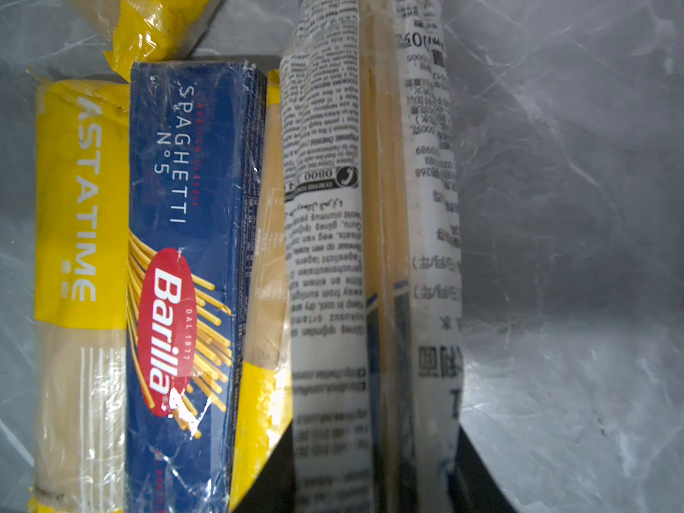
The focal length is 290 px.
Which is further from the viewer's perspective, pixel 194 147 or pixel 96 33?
pixel 96 33

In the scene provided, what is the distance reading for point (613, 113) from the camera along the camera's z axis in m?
0.14

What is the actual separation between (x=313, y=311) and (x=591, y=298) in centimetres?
16.2

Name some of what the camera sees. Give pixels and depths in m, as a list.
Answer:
- dark-ended spaghetti bag (328, 222): 0.082 m
- yellow-ended bag (259, 400): 0.157 m
- Barilla spaghetti box (190, 266): 0.160 m

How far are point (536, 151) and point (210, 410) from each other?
8.72 inches

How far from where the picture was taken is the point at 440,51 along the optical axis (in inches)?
3.71

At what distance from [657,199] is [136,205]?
0.28 metres

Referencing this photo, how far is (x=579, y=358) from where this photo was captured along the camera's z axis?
0.495 ft

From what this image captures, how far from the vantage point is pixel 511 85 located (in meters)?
0.15

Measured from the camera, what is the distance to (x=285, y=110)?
99 millimetres

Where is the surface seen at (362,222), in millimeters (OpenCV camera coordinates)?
(7, -9, 82)

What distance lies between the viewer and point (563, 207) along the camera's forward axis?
14.7 centimetres

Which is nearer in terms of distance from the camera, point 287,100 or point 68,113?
point 287,100

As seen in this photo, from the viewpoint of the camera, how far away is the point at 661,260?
0.14m

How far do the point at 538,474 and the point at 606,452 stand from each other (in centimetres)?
3.9

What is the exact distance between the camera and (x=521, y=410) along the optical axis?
0.526 ft

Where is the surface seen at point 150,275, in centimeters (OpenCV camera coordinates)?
(-10.0, 0.9, 16.3)

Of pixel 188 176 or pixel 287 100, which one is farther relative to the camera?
pixel 188 176
